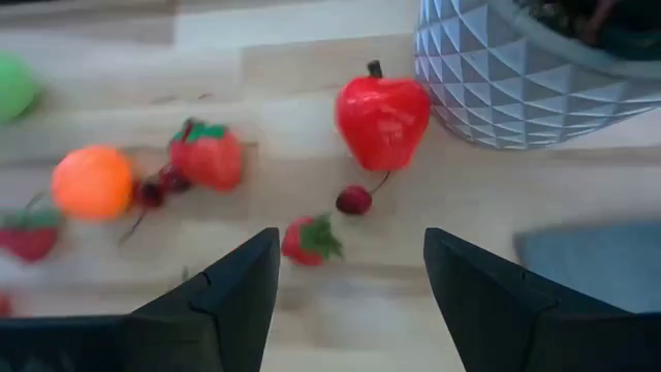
Jaw opening for the cherry at (352,199)? Reply in plain English. Around 0.024 m, I'd say.
What's farther from the viewpoint: the white faceted pot at (527,71) or the red apple at (382,118)? Reply in plain English. The red apple is more distant.
Range to the cherry at (352,199)? Reply in plain English. Looks like 0.223 m.
What's the range from the camera to the strawberry at (308,240)? Reply in plain English. It's 0.211 m away.
Give the 3D distance separating the white faceted pot at (527,71) and the cherry at (352,199). Reply in plain English. They're about 0.127 m apart.
